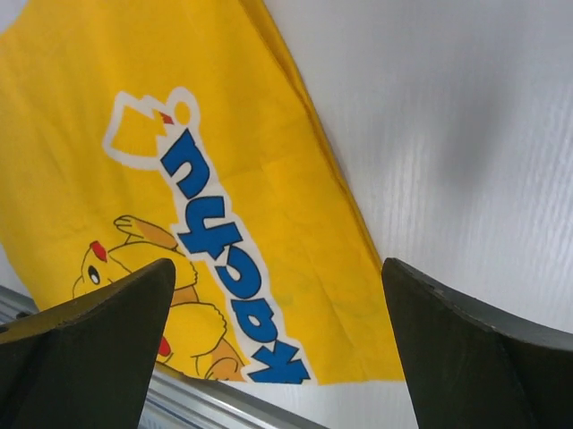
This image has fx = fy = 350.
Let me check the distance from the spot at (181, 359) to the spot at (349, 116). (Unit: centimetres) Return JSON.
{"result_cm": 32.3}
Let me check the distance from the spot at (87, 129) to the spot at (11, 176). (Unit: centimetres) Return JSON.
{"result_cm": 18.8}
Let me check the distance from the spot at (337, 233) to the spot at (504, 134). (Unit: centimetres) Return JSON.
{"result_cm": 10.7}
please estimate depth for the spot at (115, 71)
(Unit: centimetres) Return JSON.
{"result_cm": 27.1}
please estimate depth for the spot at (11, 176)
(Unit: centimetres) Return JSON.
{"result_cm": 42.0}
whether the spot at (337, 233) is farther from the viewer than the spot at (504, 134)
Return JSON.
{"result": true}
Give the depth of the spot at (349, 116) relative to the camera. (Unit: centimetres) Return JSON.
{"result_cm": 19.7}
From the camera, how far is the spot at (181, 359)? (Unit: centimetres) Return JSON.
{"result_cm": 38.5}
